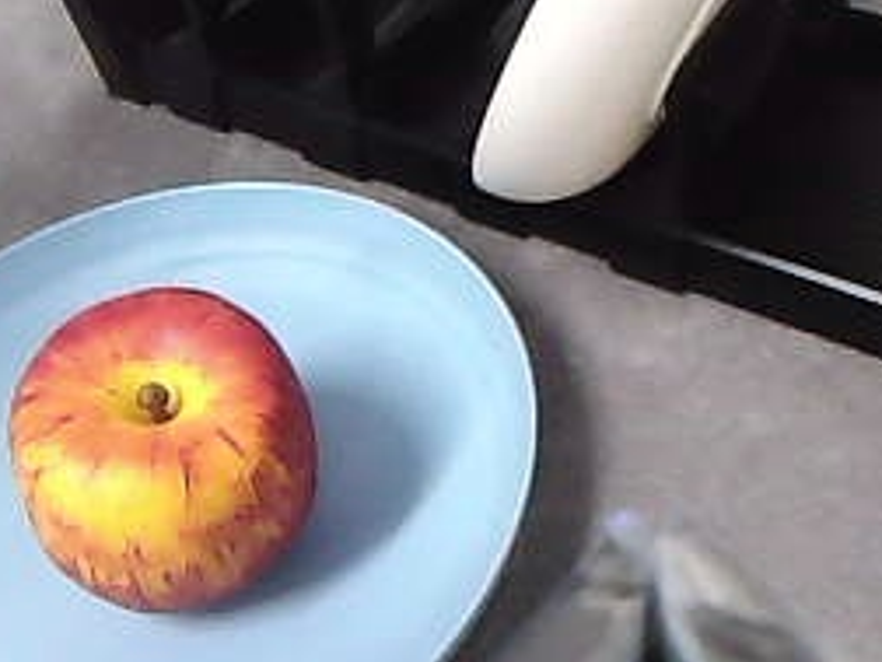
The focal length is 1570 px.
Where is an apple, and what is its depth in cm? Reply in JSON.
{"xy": [162, 429], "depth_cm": 35.8}
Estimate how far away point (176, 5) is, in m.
0.513
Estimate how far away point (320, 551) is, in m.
0.402
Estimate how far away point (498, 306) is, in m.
0.424
